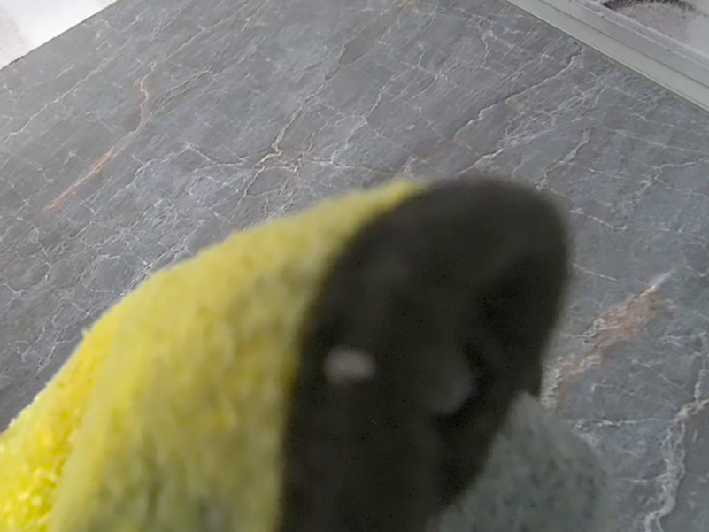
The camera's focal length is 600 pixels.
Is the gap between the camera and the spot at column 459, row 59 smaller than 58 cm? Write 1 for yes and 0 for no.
1
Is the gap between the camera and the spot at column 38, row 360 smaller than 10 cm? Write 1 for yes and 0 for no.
0
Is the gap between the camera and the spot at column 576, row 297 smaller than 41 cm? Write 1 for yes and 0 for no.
1
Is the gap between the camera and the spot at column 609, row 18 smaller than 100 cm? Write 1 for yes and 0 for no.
1
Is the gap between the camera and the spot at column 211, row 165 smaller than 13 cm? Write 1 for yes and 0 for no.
0
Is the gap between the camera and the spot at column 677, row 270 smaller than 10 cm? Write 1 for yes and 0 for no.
0
